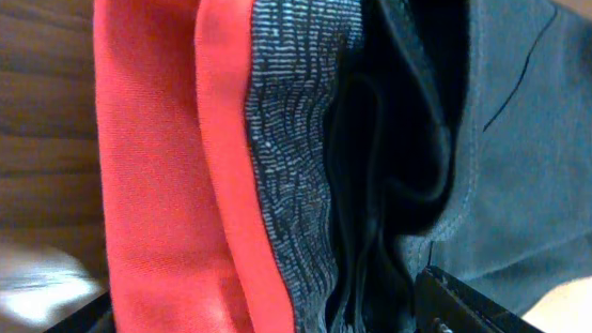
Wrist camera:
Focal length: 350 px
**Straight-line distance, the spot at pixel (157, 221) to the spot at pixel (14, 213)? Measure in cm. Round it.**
3 cm

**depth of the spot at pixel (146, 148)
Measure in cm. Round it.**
7 cm

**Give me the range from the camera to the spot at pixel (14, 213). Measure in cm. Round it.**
7 cm

